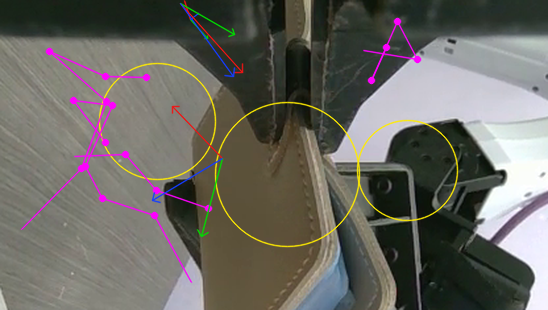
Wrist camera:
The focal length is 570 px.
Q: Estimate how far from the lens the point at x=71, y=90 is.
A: Roughly 39.4 cm.
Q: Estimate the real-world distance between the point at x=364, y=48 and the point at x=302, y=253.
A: approx 4.7 cm
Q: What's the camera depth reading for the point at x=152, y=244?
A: Its depth is about 60.2 cm.
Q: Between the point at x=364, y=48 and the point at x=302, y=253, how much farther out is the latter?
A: The point at x=302, y=253 sits 3.1 cm further back.
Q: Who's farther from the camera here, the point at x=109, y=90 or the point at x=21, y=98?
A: The point at x=109, y=90 is the more distant one.
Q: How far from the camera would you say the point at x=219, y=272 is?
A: About 14.6 cm from the camera.
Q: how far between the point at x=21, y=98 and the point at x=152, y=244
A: I'd say 28.3 cm.
